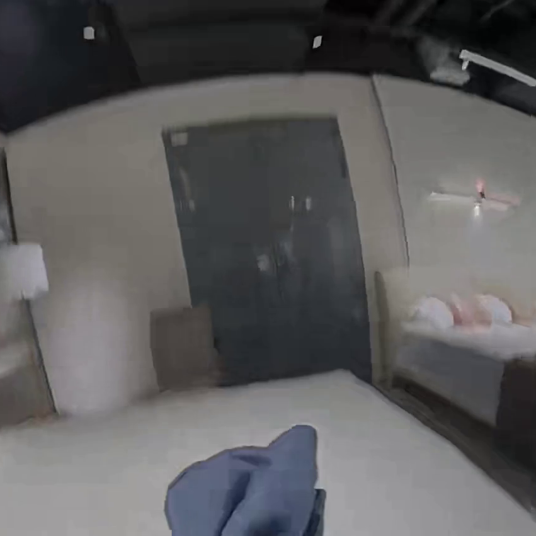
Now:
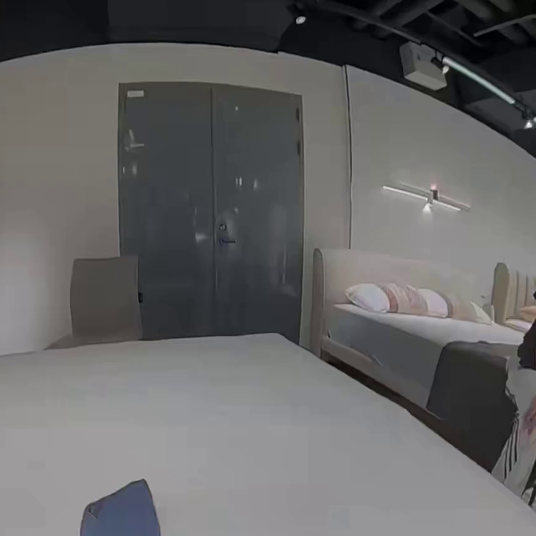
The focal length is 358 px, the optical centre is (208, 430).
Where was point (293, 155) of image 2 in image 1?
[339, 180]
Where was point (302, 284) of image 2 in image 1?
[367, 307]
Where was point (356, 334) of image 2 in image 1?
[424, 356]
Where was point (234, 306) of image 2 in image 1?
[305, 336]
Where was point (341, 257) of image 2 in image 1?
[401, 276]
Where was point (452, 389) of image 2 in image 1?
[516, 405]
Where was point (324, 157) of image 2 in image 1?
[369, 177]
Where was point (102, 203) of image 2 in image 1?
[167, 251]
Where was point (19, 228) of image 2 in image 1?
[92, 283]
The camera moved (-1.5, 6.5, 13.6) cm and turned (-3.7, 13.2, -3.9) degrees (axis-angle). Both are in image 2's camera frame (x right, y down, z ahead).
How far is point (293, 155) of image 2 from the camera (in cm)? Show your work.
In image 1: (339, 180)
Lens distortion: too large to triangulate
Estimated depth ≈ 224.6 cm
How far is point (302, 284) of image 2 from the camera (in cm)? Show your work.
In image 1: (367, 307)
Lens distortion: too large to triangulate
Estimated depth ≈ 274.4 cm
